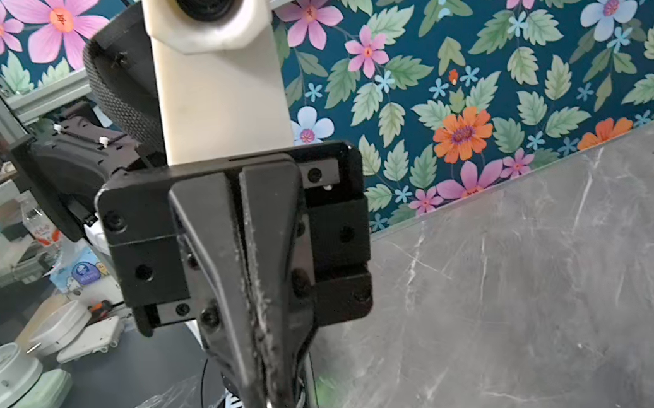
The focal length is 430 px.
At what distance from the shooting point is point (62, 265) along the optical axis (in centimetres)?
78.1

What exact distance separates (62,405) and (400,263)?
1.905 feet

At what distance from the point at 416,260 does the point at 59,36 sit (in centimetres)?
59.1

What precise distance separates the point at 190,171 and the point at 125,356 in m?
0.664

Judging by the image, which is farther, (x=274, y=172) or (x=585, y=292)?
(x=585, y=292)

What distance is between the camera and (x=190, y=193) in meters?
0.138

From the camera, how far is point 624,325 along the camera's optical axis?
47.4 cm

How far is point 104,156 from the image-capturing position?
0.320m

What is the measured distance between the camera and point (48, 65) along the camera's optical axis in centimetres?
59.4

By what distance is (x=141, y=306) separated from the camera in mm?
160

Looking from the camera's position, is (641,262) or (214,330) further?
(641,262)

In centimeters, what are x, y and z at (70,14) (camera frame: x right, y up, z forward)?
(-34.6, 23.7, 57.3)

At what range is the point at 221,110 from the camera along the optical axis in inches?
6.63

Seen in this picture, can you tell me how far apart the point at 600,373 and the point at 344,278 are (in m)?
0.402

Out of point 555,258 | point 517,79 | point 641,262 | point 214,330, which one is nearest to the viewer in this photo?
point 214,330

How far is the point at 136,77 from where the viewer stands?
20.8cm

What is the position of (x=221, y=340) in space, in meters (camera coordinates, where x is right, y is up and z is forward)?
(-0.029, -0.036, 0.116)

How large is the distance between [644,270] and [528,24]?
1.249 feet

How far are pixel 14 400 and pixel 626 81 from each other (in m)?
1.103

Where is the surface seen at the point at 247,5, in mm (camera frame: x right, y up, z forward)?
(-24, 56, 132)

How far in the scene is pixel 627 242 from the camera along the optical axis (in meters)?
0.560

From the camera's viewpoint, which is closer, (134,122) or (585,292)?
(134,122)

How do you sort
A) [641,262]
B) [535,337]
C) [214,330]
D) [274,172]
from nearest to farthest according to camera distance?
[214,330] → [274,172] → [535,337] → [641,262]
